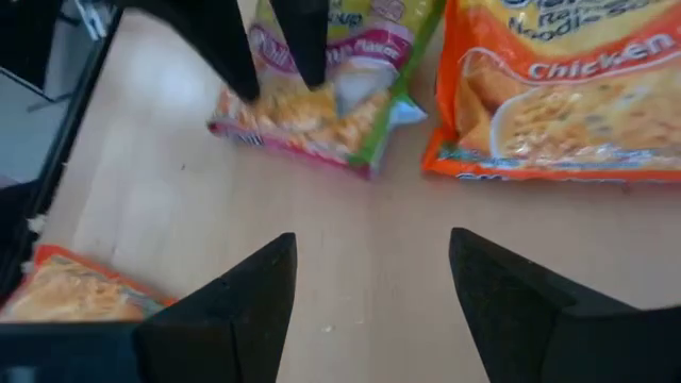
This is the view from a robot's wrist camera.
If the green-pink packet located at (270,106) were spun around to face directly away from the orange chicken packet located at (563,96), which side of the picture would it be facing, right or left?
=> left
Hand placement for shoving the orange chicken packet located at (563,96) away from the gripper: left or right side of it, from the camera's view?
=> left
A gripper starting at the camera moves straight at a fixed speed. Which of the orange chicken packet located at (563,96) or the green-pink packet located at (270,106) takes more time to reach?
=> the green-pink packet
